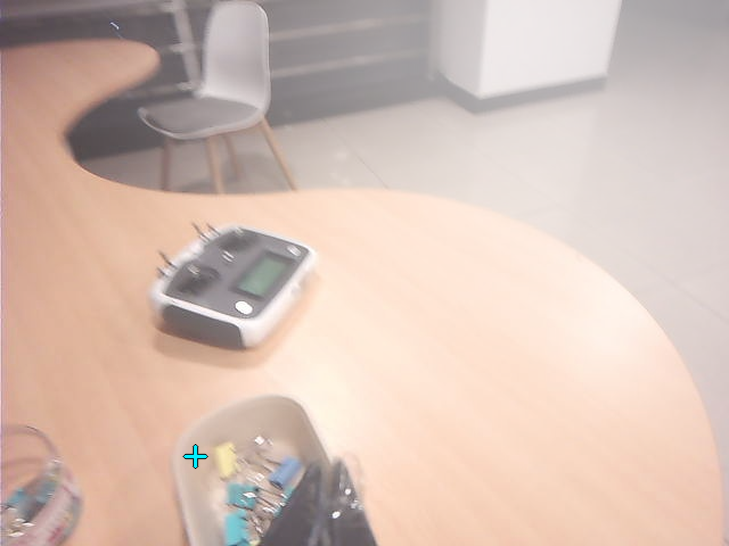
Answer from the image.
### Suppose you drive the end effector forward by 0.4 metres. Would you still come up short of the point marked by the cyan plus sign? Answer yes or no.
No

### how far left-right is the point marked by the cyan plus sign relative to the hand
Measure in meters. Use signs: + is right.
-0.143

